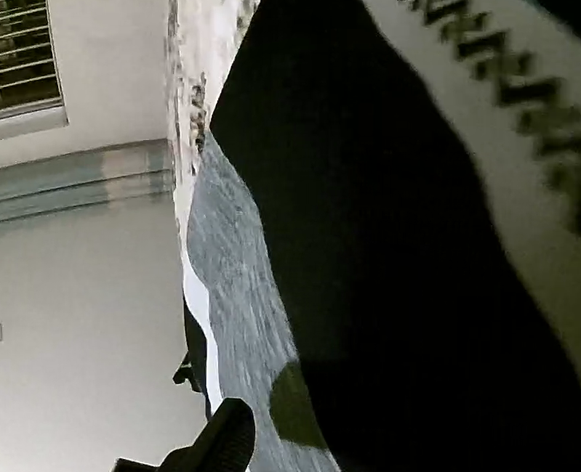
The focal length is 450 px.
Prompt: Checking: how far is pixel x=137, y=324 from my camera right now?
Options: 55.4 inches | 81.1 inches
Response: 81.1 inches

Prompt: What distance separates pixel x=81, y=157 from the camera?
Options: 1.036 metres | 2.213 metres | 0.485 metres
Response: 2.213 metres

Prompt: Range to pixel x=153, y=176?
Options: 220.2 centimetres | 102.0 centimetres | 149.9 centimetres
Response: 220.2 centimetres

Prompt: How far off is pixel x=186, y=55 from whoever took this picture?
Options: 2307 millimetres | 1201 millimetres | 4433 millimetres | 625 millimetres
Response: 625 millimetres

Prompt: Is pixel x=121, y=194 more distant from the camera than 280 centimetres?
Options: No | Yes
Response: No

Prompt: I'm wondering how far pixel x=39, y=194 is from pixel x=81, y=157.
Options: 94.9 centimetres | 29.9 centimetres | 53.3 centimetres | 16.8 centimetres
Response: 29.9 centimetres

